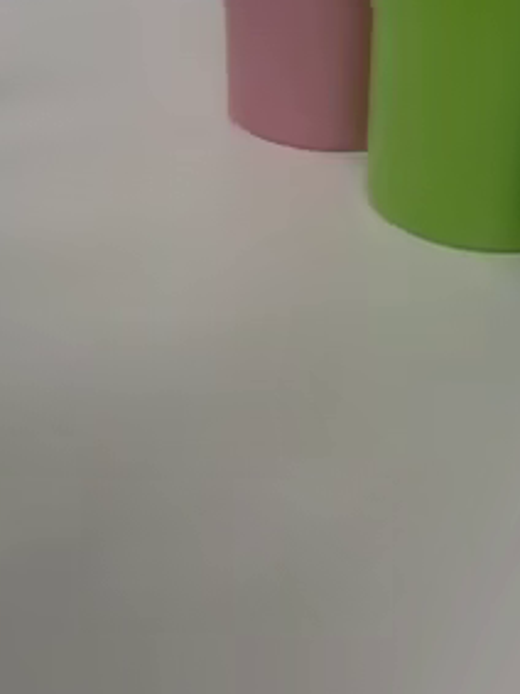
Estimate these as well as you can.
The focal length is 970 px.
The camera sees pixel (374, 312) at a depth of 51 cm.
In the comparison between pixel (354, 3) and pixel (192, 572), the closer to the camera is pixel (192, 572).
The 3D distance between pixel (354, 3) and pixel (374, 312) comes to 23 cm.
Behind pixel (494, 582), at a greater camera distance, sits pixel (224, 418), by 8 cm.
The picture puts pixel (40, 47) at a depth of 84 cm.
